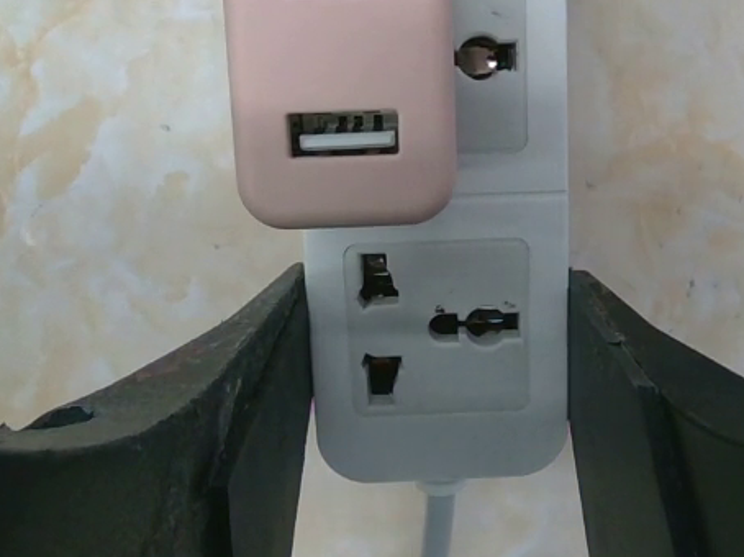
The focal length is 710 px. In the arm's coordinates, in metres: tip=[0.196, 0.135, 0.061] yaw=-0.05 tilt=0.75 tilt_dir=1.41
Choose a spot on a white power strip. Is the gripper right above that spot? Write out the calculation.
White power strip: at (433, 294)
Going straight down, the gripper lands at: (447, 289)
Error right in the image: about -0.004 m
Error up in the image: about 0.005 m
Image right, in the arm's axes = (cos(yaw), sin(yaw)) = (cos(-0.05), sin(-0.05)) = (0.999, -0.050)
Image up, in the arm's axes = (-sin(yaw), cos(yaw)) = (0.050, 0.999)
Move = error right * image right + error up * image up = -0.004 * (0.999, -0.050) + 0.005 * (0.050, 0.999) = (-0.004, 0.005) m
New position = tip + move = (0.196, 0.135) + (-0.004, 0.005) = (0.192, 0.140) m
Length of the move = sqrt((-0.004)^2 + 0.005^2) = 0.006 m
Lined up (within 0.02 m)? 0.006 < 0.02, so yes
